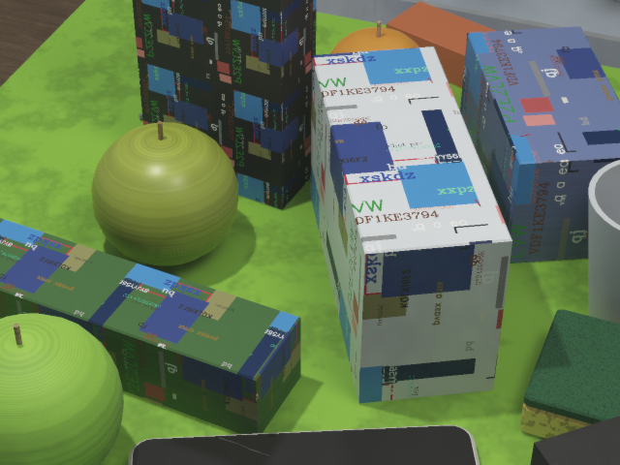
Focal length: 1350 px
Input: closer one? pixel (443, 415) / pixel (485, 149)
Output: Pixel (443, 415)
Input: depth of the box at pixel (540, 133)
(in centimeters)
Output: 70.4 cm
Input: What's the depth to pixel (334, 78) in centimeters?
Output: 69.3 cm
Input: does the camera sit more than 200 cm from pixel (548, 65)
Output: No
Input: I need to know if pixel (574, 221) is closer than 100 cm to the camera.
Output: Yes
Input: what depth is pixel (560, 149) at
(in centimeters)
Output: 69.3 cm
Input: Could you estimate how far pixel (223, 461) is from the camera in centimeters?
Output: 60.7 cm
